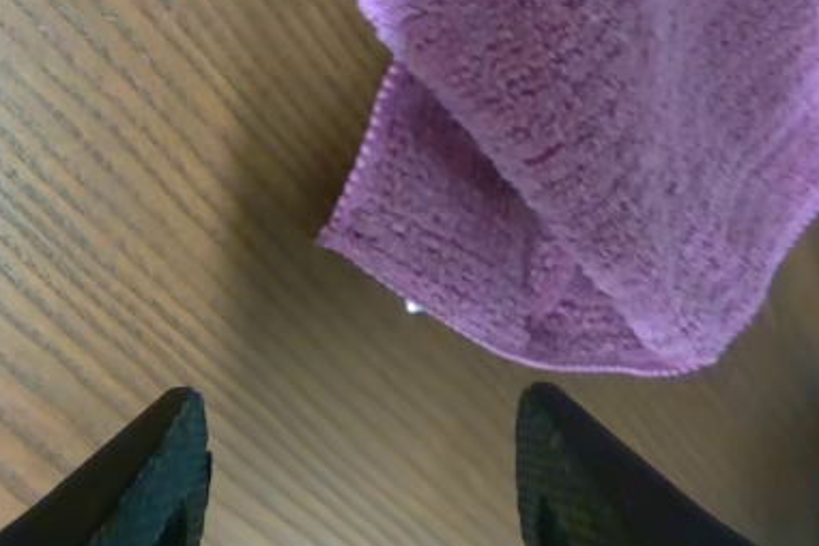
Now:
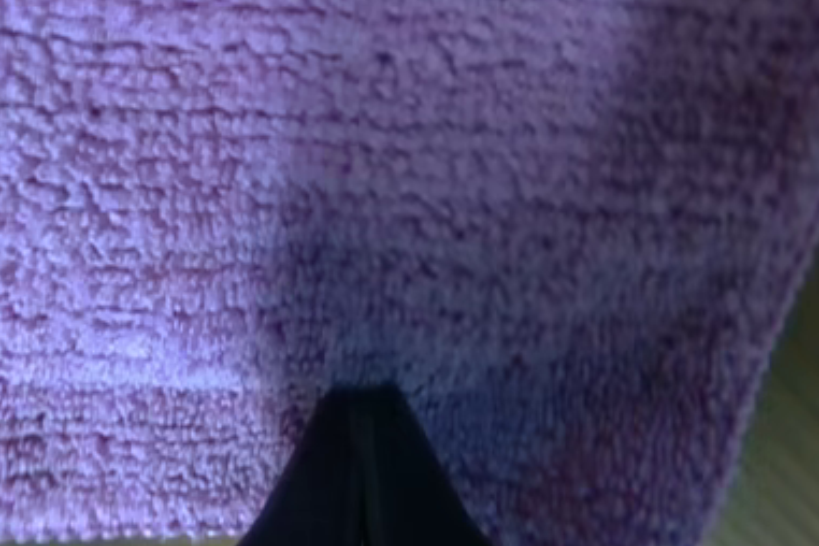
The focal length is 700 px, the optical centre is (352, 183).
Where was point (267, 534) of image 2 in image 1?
on the gripper
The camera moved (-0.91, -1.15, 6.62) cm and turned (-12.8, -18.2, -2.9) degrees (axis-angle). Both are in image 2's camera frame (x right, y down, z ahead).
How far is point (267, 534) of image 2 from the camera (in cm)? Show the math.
Match in image 1: it moves with the camera, so can't triangulate
Estimated depth ≈ 5.8 cm
